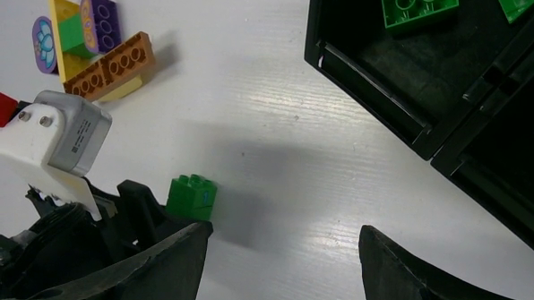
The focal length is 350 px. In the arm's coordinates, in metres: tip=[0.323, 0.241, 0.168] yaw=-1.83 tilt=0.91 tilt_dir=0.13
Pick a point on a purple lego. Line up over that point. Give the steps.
Purple lego: at (99, 12)
Spot straight below the gripper: (370, 203)
Offset right in the picture: about -0.274 m
Offset up in the picture: about 0.189 m
Picture right, in the arm's axes = (cos(yaw), sin(yaw)) = (cos(-1.83), sin(-1.83)) = (-0.256, -0.967)
Picture up, in the arm's axes = (-sin(yaw), cos(yaw)) = (0.967, -0.256)
Move = offset right * picture right + offset up * picture up = -0.274 * (-0.256, -0.967) + 0.189 * (0.967, -0.256) = (0.253, 0.217) m
New position = tip + move = (0.323, 0.241) + (0.253, 0.217) = (0.576, 0.458) m
Distance to move = sqrt(0.253^2 + 0.217^2) = 0.333 m
Lined up to begin with (within 0.02 m)? 0.333 >= 0.02, so no
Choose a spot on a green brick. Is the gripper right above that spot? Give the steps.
Green brick: at (415, 1)
Spot straight below the gripper: (370, 203)
Offset right in the picture: about 0.035 m
Offset up in the picture: about 0.140 m
Picture right, in the arm's axes = (cos(yaw), sin(yaw)) = (cos(-1.83), sin(-1.83)) = (-0.256, -0.967)
Picture up, in the arm's axes = (-sin(yaw), cos(yaw)) = (0.967, -0.256)
Move = offset right * picture right + offset up * picture up = 0.035 * (-0.256, -0.967) + 0.140 * (0.967, -0.256) = (0.126, -0.070) m
New position = tip + move = (0.323, 0.241) + (0.126, -0.070) = (0.449, 0.171) m
Distance to move = sqrt(0.126^2 + (-0.070)^2) = 0.144 m
Lined up (within 0.02 m)? 0.144 >= 0.02, so no
